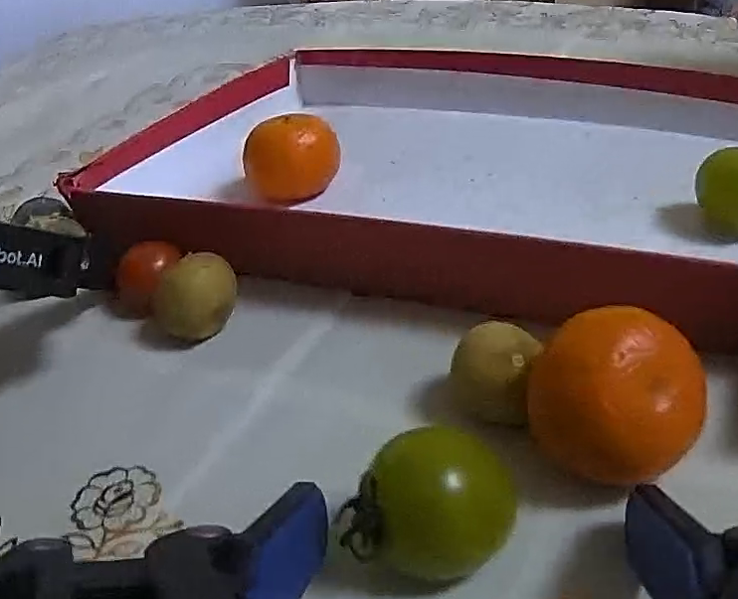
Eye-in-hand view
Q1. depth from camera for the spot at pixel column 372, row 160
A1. about 36.0 centimetres

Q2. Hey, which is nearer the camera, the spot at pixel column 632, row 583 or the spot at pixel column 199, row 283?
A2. the spot at pixel column 632, row 583

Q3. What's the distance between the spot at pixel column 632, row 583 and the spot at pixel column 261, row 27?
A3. about 66.0 centimetres

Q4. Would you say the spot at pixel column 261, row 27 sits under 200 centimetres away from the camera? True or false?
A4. true

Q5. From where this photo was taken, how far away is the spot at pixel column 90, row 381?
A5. about 23.4 centimetres

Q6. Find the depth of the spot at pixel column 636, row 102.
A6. about 35.7 centimetres

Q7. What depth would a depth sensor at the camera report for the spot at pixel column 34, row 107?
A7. about 55.8 centimetres

